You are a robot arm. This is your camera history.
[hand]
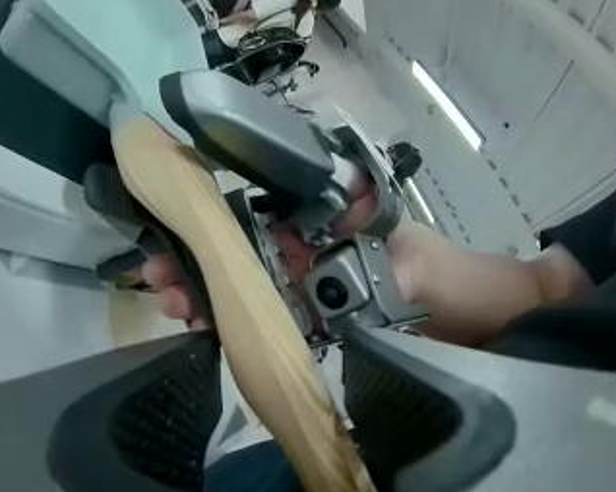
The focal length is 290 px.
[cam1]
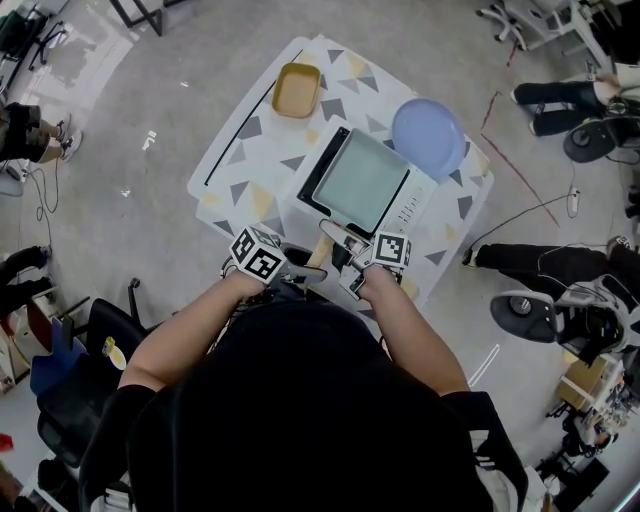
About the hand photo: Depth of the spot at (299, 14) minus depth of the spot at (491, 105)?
-1.06 m
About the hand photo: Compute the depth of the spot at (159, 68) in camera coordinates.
0.21 m
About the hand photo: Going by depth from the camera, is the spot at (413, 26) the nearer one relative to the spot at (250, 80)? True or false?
False
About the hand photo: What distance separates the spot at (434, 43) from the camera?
2.77 m
